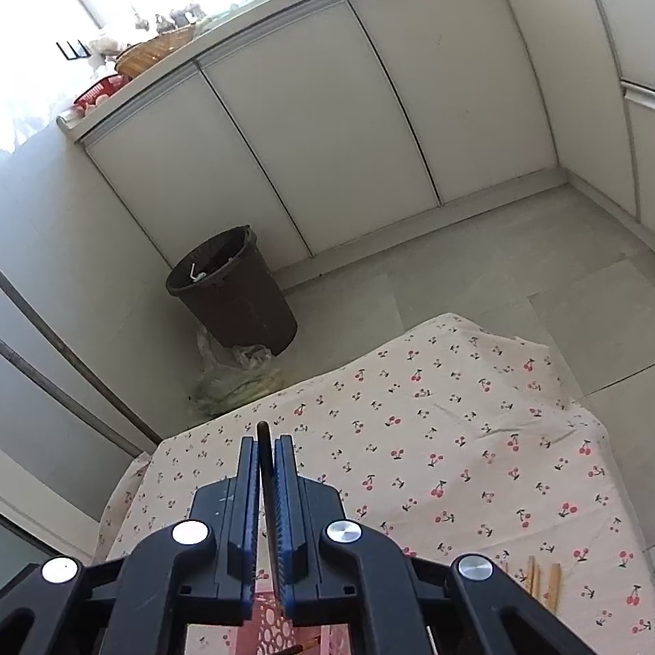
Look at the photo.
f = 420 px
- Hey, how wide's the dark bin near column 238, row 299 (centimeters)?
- 20.8 cm
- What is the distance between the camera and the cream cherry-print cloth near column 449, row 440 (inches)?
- 14.9 in
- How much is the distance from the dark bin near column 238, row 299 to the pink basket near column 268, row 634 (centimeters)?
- 78.3 cm
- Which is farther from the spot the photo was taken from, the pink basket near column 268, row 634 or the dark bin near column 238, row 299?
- the dark bin
